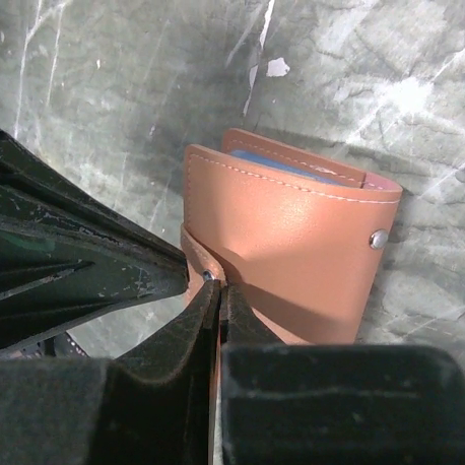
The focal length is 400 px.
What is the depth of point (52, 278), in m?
0.130
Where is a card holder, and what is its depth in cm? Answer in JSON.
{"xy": [297, 254], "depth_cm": 12.7}
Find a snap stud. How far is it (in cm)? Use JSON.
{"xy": [378, 240], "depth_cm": 12.0}
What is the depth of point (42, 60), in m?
0.227
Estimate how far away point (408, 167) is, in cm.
12.1
